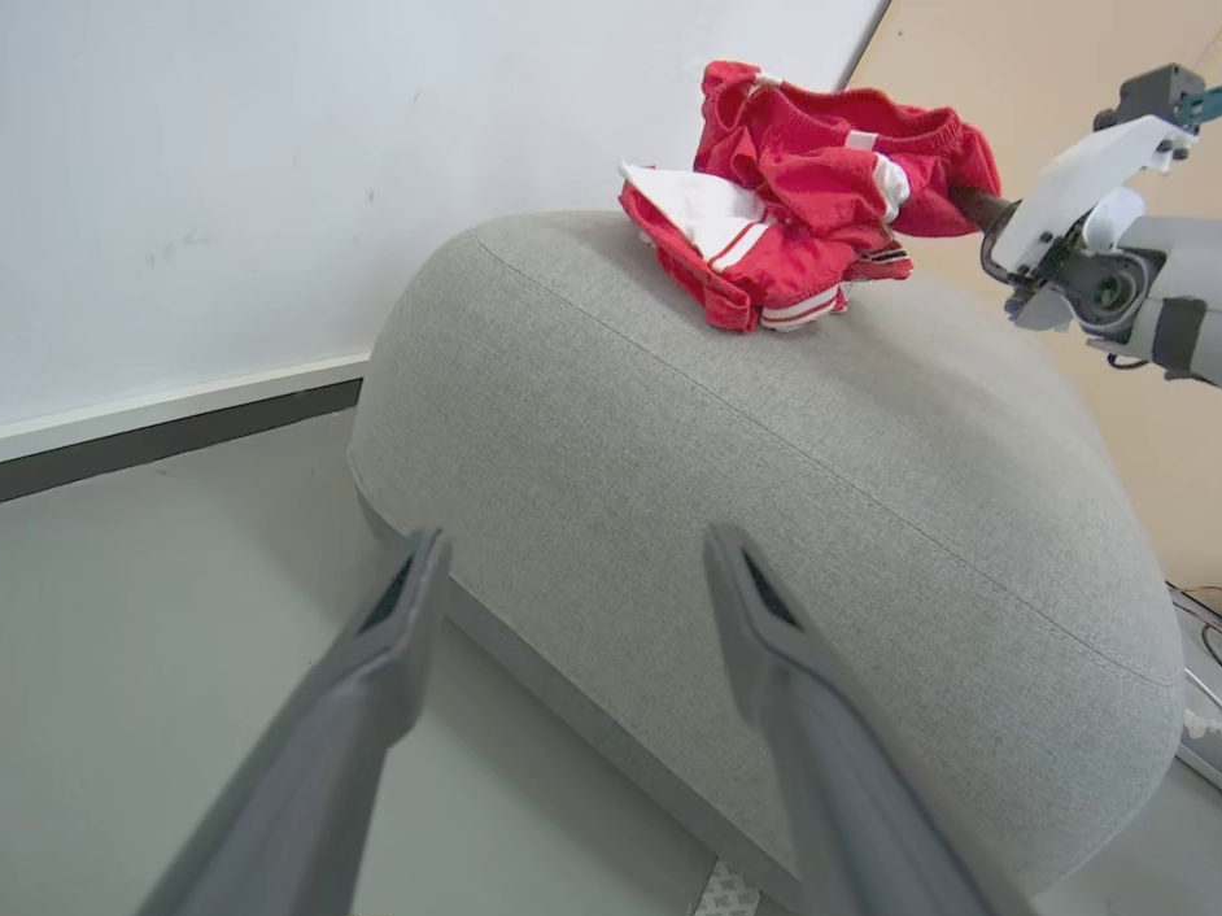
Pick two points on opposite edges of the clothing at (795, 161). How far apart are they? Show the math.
Real size ≈ 18.6 cm
Endpoints: (729, 61), (874, 280)
Size in the image = √((874 − 729)² + (280 − 61)²) = 263 px
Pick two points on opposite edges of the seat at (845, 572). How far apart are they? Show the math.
Real size ≈ 52.2 cm
Endpoints: (453, 239), (1132, 817)
Size in the image = √((1132 − 453)² + (817 − 239)²) = 892 px
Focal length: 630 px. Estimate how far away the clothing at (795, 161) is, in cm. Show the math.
Distance = focal length × real size ÷ size in the image = 630 × 18.6 ÷ 263 = 44.6 cm
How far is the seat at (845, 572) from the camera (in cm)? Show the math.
Distance = focal length × real size ÷ size in the image = 630 × 52.2 ÷ 892 = 36.9 cm
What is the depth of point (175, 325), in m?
0.55
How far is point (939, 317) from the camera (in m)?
0.57
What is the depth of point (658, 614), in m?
0.39
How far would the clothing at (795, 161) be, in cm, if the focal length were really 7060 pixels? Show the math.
Distance = focal length × real size ÷ size in the image = 7060 × 18.6 ÷ 263 = 499.3 cm
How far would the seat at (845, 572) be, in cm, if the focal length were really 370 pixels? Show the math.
Distance = focal length × real size ÷ size in the image = 370 × 52.2 ÷ 892 = 21.7 cm
